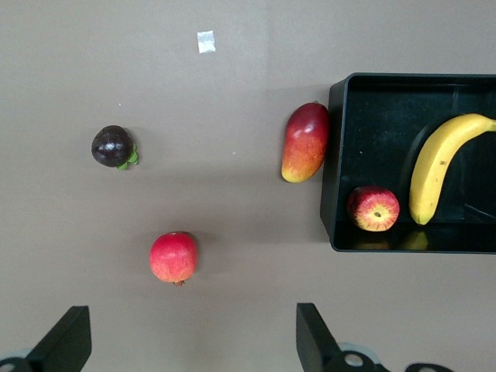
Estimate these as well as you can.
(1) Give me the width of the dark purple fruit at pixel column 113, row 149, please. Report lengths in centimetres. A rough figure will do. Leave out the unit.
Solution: 6
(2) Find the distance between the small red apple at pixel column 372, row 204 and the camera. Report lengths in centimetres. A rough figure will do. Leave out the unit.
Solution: 51
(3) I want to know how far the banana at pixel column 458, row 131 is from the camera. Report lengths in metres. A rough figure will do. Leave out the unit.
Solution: 0.51
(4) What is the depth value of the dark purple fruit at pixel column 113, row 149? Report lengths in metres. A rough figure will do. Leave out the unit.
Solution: 0.50
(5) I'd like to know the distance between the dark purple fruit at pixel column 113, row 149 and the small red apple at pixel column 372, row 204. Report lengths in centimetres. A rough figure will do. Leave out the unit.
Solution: 39
